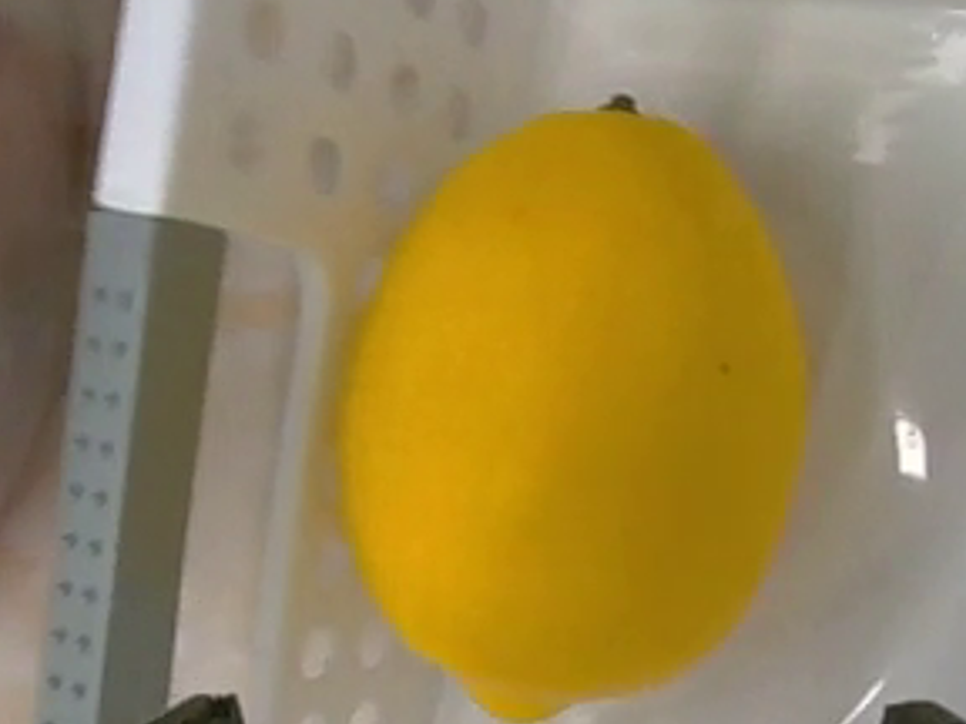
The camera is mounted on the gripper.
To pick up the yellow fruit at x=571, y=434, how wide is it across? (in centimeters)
6.4 centimeters
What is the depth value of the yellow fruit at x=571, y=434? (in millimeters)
164 millimeters
